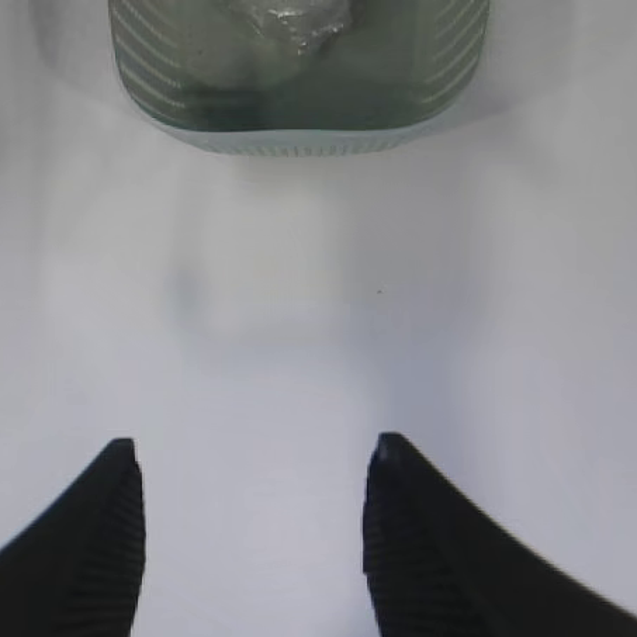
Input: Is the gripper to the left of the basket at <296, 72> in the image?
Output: yes
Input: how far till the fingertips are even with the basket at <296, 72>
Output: 0.281 meters
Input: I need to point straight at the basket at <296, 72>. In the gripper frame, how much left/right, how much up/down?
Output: right by 0.030 meters; up by 0.037 meters
